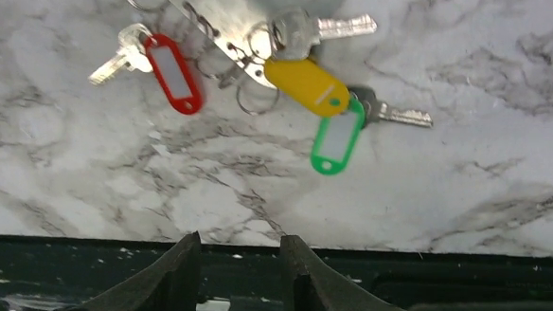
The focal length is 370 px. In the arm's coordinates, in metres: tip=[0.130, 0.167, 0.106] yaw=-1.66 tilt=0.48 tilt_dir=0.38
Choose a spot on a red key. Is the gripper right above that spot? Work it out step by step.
Red key: at (174, 75)
Where the gripper would land: (278, 160)
Offset right in the image ≈ -0.058 m
Offset up in the image ≈ 0.051 m
Image right, in the arm's axes = (cos(yaw), sin(yaw)) = (cos(-1.66), sin(-1.66)) = (-0.089, -0.996)
Image up, in the arm's axes = (-sin(yaw), cos(yaw)) = (0.996, -0.089)
Move = offset right * image right + offset up * image up = -0.058 * (-0.089, -0.996) + 0.051 * (0.996, -0.089) = (0.056, 0.053) m
New position = tip + move = (0.130, 0.167) + (0.056, 0.053) = (0.186, 0.220) m
Distance to move = sqrt(0.056^2 + 0.053^2) = 0.077 m
Lined up (within 0.02 m)? 0.077 >= 0.02, so no
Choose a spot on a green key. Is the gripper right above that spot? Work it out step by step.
Green key: at (338, 132)
Where the gripper would land: (278, 160)
Offset right in the image ≈ 0.035 m
Offset up in the image ≈ 0.020 m
Image right, in the arm's axes = (cos(yaw), sin(yaw)) = (cos(-1.66), sin(-1.66)) = (-0.089, -0.996)
Image up, in the arm's axes = (-sin(yaw), cos(yaw)) = (0.996, -0.089)
Move = offset right * image right + offset up * image up = 0.035 * (-0.089, -0.996) + 0.020 * (0.996, -0.089) = (0.017, -0.037) m
New position = tip + move = (0.130, 0.167) + (0.017, -0.037) = (0.147, 0.130) m
Distance to move = sqrt(0.017^2 + (-0.037)^2) = 0.041 m
Lined up (within 0.02 m)? 0.041 >= 0.02, so no
